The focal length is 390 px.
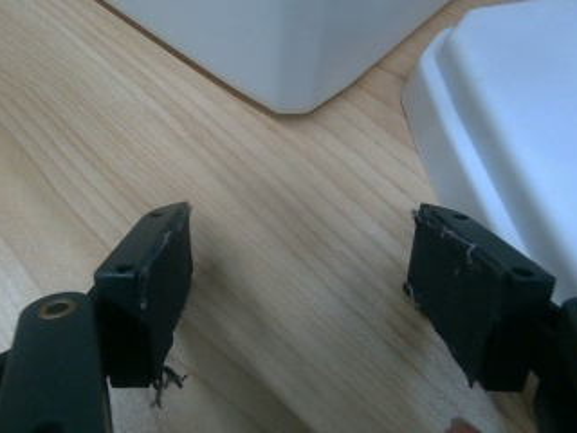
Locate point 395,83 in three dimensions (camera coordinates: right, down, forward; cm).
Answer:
(4.0, -4.9, 14.8)

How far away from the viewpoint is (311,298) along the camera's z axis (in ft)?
0.347

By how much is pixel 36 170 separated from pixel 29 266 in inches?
1.33

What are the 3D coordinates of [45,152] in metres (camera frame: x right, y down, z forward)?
(-0.080, -0.021, 0.124)

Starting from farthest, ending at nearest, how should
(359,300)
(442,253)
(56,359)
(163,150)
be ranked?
(163,150) → (359,300) → (442,253) → (56,359)

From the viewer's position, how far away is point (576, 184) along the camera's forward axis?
3.73 inches

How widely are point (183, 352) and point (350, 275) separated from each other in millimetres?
49

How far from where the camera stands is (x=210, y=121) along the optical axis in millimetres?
135

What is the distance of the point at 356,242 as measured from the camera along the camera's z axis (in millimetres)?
115

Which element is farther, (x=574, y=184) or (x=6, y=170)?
(x=6, y=170)

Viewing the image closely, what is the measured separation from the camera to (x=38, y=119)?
0.131 m

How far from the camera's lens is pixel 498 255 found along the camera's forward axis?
71 millimetres

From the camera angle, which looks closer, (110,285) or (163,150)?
(110,285)

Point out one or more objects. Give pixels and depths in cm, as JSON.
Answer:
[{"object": "lid", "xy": [540, 154], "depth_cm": 9.9}]

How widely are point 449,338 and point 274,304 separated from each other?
0.043 metres

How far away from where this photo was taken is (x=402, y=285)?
10.9cm

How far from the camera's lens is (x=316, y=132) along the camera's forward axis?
13.4 centimetres

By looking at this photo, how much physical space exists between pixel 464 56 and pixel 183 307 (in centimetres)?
10.5
